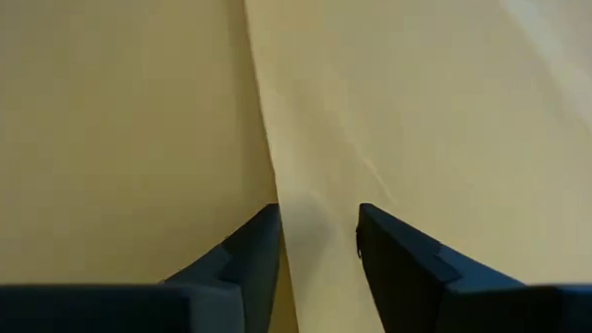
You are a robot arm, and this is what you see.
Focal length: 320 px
deeper of the surface at (481,200) and the surface at (427,295) = The surface at (481,200)
distant one of the surface at (249,177), the surface at (433,104) = The surface at (433,104)
3D distance between the surface at (157,98) and the surface at (559,91) = 17.9 cm
d(the surface at (81,206), the surface at (249,177)) = 5.5 cm
